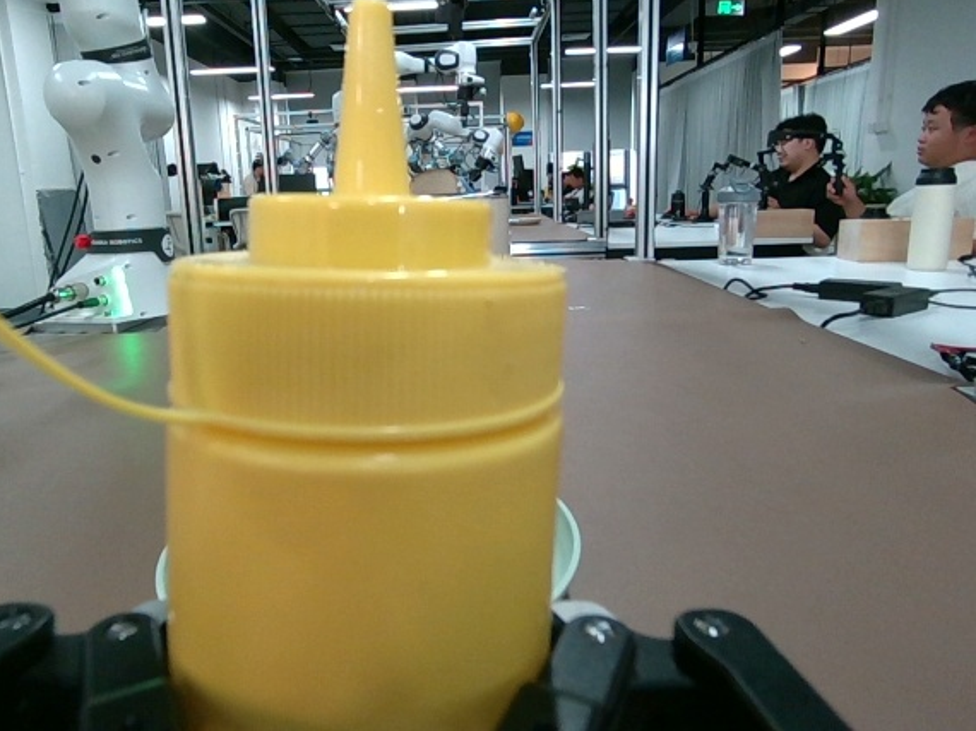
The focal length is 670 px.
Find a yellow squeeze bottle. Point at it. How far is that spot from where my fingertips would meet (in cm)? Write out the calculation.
Where the fingertips would meet: at (388, 564), depth ~ 16.4 cm
Yellow squeeze bottle: at (362, 533), depth ~ 8.3 cm
Forward = object depth - fingertip depth = 8.3 - 16.4 = -8.1 cm
Right of the fingertips ~ 0.2 cm
Down from the fingertips ~ -3.4 cm
Distance = sqrt(forward**2 + right**2 + down**2) = sqrt((-8.1)**2 + 0.2**2 + (-3.4)**2) = 8.8 cm
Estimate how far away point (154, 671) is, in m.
0.10
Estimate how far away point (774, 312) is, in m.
0.95
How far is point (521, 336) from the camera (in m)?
0.09
